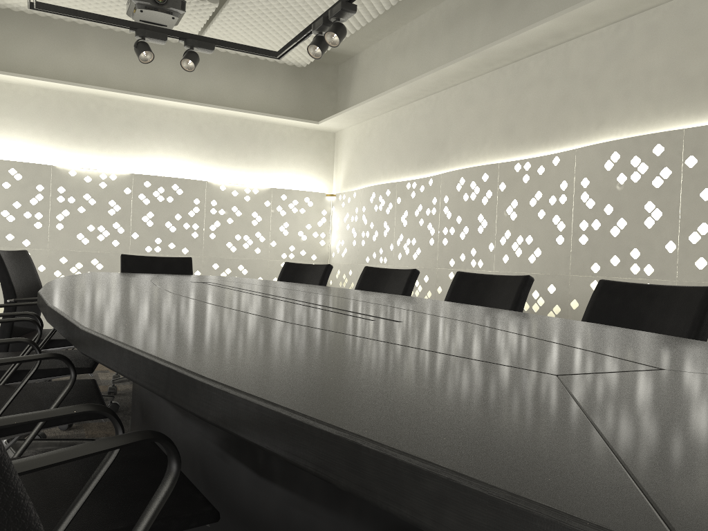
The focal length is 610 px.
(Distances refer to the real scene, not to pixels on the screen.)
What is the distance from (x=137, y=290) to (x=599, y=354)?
1409 mm

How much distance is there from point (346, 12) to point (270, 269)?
2.90m

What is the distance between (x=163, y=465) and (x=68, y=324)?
31cm

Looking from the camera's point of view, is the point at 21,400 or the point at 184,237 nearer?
the point at 21,400

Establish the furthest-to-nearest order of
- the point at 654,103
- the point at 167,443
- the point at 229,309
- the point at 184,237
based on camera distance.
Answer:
the point at 184,237, the point at 654,103, the point at 229,309, the point at 167,443

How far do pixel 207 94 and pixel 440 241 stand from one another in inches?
102

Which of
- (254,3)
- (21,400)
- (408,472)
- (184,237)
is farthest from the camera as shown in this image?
(184,237)

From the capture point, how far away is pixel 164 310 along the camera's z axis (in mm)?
1244

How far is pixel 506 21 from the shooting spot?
149 inches

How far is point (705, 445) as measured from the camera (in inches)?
16.6

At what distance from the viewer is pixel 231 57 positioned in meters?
5.48

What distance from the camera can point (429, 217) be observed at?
14.2ft

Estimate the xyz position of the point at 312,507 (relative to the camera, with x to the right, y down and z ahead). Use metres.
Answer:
(-0.06, 0.37, 0.95)

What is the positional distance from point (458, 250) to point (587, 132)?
1.16m

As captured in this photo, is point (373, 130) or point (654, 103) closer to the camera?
point (654, 103)

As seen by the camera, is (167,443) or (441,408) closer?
(441,408)

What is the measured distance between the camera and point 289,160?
575cm

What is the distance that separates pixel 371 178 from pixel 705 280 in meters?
3.16

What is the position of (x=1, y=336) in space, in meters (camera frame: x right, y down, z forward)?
(-1.50, 0.30, 2.60)

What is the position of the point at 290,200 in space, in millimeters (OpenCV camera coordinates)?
(-578, -597, 5603)

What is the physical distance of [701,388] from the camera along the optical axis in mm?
645

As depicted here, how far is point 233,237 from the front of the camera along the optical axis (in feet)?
17.6

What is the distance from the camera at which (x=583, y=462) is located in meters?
0.37
